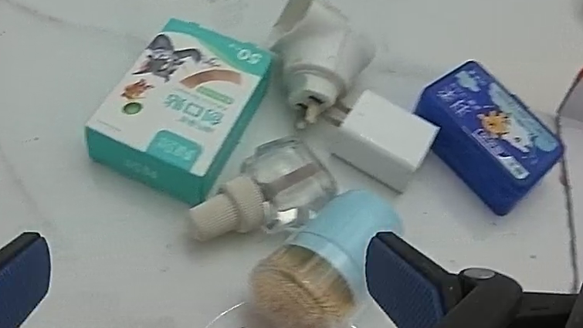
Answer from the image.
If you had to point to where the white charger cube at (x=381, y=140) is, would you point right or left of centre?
right
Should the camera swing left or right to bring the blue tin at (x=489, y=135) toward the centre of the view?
right
